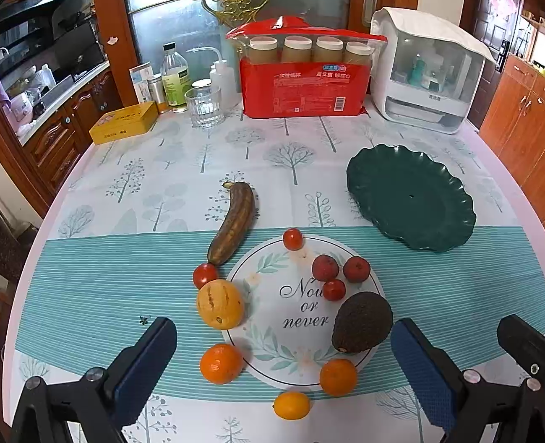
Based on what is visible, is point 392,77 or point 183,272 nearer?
point 183,272

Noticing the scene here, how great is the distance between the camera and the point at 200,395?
0.750ft

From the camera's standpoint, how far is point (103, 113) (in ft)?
4.960

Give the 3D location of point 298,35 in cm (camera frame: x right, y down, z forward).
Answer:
(4.9, -38.1, 42.3)

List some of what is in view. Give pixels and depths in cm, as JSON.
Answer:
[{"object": "empty dark green plate", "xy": [410, 196], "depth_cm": 39.8}, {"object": "white appliance", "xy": [427, 76], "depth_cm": 45.9}, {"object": "yellow striped fruit", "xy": [220, 304], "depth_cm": 24.8}, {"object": "dark avocado", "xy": [361, 322], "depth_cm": 23.5}, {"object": "yellow box", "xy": [125, 123], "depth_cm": 54.7}, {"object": "brown banana", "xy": [235, 223], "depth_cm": 33.5}]

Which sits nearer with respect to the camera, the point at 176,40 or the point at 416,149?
the point at 416,149

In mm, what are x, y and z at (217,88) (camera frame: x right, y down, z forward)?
(-135, -330, 566)

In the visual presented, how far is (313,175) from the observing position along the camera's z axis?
439mm

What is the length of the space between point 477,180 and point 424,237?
279 mm

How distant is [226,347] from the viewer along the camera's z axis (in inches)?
9.20

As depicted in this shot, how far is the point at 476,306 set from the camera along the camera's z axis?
0.272m

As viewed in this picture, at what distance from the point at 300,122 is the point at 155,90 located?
0.405 m

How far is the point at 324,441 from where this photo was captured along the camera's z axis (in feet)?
0.632

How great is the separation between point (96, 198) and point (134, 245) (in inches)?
7.15

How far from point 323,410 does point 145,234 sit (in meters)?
0.348

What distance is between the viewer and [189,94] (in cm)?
55.9

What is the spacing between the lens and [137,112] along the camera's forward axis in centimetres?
56.5

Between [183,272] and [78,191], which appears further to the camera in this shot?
[78,191]
